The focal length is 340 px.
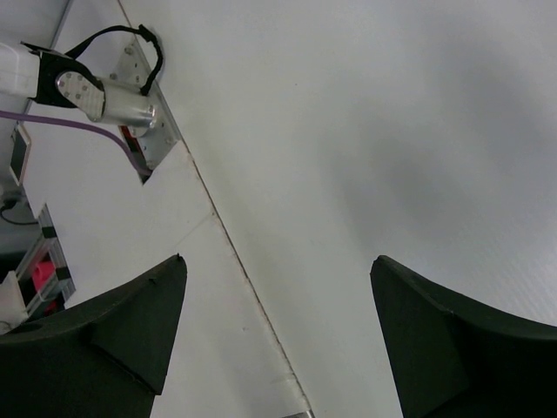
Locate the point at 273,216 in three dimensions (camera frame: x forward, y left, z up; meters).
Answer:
(0.425, 0.014, -0.004)

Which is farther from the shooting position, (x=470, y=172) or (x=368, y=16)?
(x=368, y=16)

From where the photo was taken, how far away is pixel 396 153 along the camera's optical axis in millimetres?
330

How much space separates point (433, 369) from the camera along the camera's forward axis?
90 millimetres

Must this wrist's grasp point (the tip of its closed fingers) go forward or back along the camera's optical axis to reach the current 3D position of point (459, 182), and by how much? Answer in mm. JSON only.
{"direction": "forward", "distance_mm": 150}

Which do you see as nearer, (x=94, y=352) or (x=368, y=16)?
(x=94, y=352)

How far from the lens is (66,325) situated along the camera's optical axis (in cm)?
7.6

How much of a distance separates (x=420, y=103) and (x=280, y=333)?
0.312m

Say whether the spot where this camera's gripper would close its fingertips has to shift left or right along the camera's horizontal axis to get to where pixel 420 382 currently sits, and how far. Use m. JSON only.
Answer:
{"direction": "right", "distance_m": 0.042}

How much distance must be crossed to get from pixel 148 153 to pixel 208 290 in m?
0.244

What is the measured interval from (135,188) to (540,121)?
22.32 inches

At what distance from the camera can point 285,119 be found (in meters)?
0.401

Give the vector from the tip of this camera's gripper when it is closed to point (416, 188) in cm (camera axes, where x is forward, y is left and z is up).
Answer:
(17.3, -12.7, 4.5)

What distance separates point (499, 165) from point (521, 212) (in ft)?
0.137

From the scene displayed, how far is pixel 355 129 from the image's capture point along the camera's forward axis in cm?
35.2

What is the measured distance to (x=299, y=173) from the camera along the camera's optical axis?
0.397m

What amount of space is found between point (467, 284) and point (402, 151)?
134 mm

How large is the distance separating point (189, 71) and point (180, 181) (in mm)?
160

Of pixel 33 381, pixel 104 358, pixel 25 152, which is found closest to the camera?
pixel 33 381

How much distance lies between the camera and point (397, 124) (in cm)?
32.6

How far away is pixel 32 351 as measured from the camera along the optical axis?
0.057m

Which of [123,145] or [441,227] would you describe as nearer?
[441,227]

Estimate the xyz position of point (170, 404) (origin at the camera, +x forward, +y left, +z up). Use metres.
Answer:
(0.598, 0.202, -0.337)

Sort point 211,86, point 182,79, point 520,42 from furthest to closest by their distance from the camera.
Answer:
point 182,79
point 211,86
point 520,42

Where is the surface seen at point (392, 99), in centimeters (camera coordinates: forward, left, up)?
(32.6, -10.3, 10.8)

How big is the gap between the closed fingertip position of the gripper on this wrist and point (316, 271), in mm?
255

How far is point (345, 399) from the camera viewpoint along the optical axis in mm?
391
